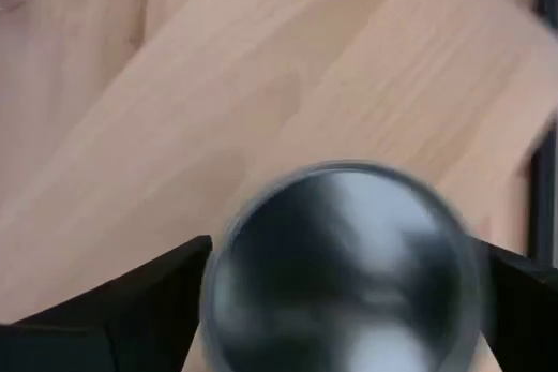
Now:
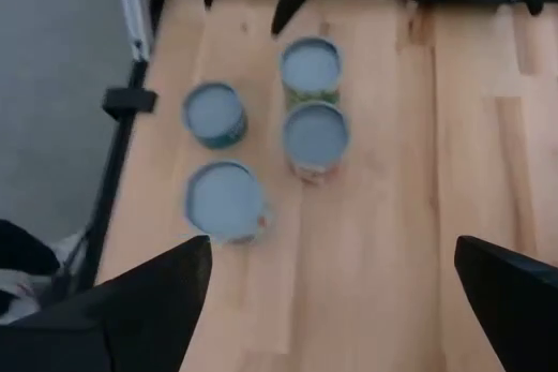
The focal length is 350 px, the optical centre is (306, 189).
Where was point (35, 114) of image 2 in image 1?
out of view
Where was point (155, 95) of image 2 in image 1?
out of view
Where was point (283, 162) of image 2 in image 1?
out of view
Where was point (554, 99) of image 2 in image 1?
out of view
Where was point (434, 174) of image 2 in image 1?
[142, 11]
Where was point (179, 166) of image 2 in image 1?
out of view
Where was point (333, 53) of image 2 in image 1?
out of view
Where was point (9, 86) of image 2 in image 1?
out of view
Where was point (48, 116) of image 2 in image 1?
out of view
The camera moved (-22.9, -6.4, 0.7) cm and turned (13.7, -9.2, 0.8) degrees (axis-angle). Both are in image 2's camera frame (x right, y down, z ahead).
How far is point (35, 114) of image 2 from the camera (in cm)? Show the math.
In image 1: out of view, so can't triangulate
Depth by eye ≈ 134.0 cm
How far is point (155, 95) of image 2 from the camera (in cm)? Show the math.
In image 1: out of view, so can't triangulate
Depth by eye ≈ 39.6 cm
